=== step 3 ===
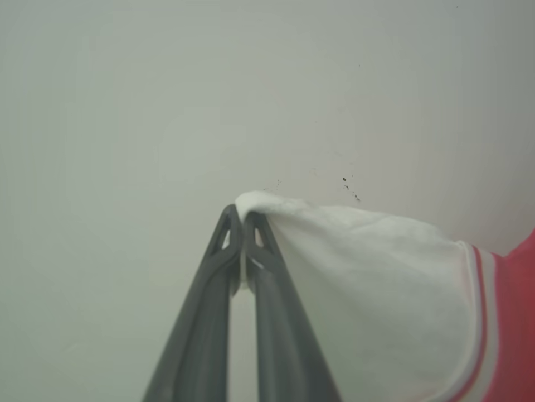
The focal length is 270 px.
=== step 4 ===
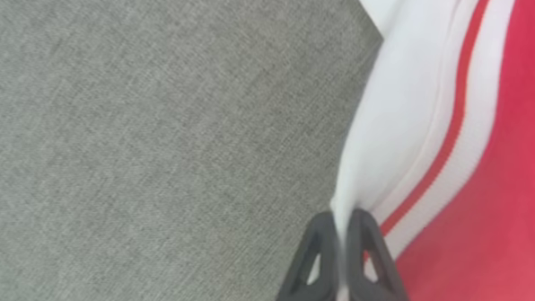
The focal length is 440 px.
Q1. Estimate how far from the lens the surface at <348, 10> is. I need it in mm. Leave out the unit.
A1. 158

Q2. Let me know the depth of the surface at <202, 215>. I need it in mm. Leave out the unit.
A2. 178

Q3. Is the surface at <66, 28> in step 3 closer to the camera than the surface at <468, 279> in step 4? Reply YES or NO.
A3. NO

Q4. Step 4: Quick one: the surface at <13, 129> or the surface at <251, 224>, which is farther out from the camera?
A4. surface at <13, 129>

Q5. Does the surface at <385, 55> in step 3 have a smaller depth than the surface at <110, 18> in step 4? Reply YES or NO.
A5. NO

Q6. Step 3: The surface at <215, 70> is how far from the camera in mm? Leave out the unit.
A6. 348

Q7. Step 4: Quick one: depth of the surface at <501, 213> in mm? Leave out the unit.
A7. 144

